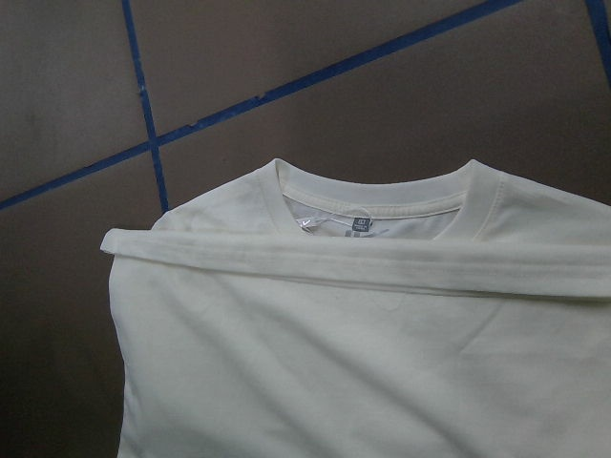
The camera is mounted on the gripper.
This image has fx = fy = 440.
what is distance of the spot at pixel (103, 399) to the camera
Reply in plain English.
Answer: About 479 mm from the camera.
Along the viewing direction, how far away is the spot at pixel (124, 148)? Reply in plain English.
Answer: I'd estimate 468 mm.
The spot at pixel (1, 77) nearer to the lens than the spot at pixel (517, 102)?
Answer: nope
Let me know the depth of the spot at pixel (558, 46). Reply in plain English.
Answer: 308 mm or so.
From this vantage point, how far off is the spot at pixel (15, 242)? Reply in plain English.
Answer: 540 mm or so.
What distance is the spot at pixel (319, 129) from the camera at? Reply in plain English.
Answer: Around 379 mm.
